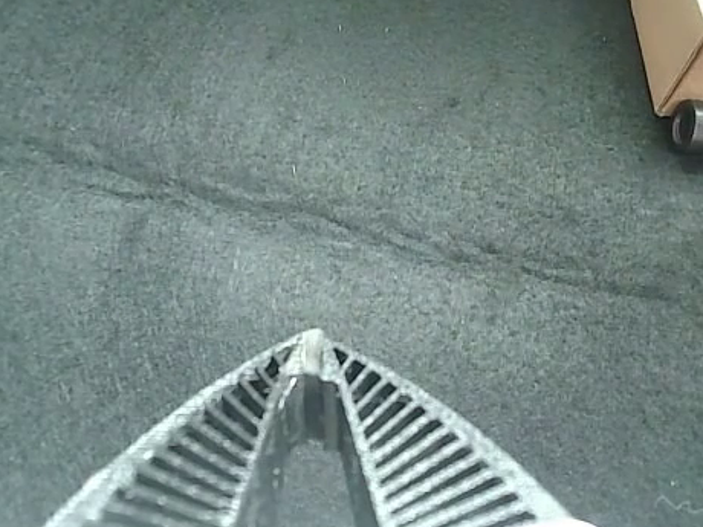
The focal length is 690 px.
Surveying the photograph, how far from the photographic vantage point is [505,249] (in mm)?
208

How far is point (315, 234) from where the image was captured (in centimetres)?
20.5

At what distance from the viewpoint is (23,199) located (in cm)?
20.3

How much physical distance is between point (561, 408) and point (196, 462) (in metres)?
0.121

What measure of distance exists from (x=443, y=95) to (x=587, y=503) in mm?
134

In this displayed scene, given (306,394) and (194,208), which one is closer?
(306,394)

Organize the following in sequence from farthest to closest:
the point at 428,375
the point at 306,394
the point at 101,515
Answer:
the point at 428,375, the point at 306,394, the point at 101,515

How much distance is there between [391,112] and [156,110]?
76 millimetres

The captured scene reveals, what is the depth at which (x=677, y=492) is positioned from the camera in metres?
0.179

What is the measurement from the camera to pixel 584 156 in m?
0.226

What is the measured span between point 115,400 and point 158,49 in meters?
0.119

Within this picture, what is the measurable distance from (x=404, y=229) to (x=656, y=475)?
95 millimetres

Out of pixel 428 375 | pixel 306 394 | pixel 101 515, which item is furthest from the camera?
pixel 428 375

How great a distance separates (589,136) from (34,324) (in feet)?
0.586

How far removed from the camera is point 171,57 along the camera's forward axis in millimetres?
231

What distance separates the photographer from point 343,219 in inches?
8.21

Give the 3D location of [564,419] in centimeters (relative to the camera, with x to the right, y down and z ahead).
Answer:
(5.7, 4.2, 18.6)

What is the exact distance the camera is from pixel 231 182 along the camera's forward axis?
21.1cm

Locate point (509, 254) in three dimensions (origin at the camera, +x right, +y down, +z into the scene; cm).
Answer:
(4.8, -0.3, 20.7)

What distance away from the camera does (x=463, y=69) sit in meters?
0.239

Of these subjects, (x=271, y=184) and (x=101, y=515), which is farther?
(x=271, y=184)

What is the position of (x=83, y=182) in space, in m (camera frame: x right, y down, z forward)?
(-0.079, -0.024, 0.207)
